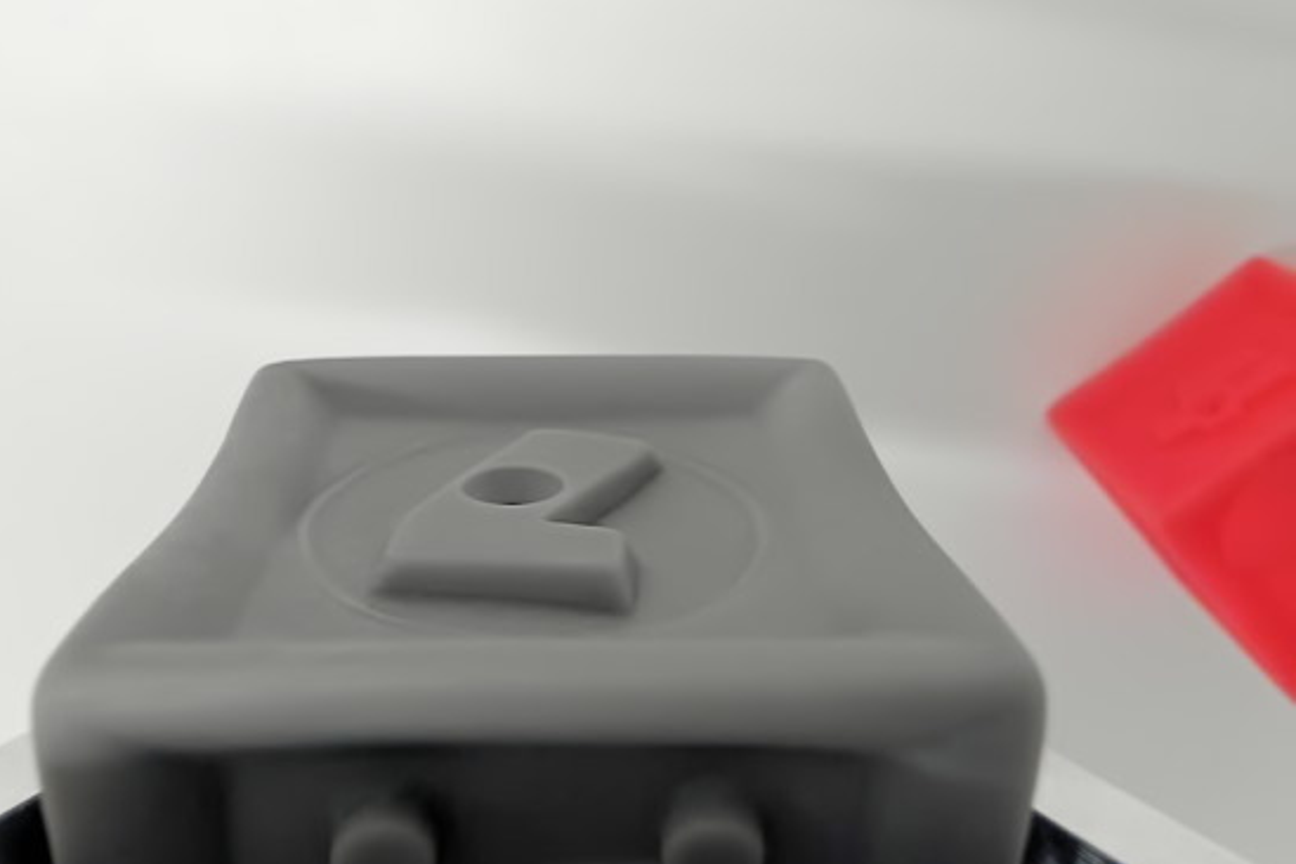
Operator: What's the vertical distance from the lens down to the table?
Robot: Roughly 9.7 inches.
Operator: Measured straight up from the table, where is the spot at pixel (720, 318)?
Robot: Roughly 0.0 inches.
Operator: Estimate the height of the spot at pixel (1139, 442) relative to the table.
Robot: Roughly 1.1 inches.
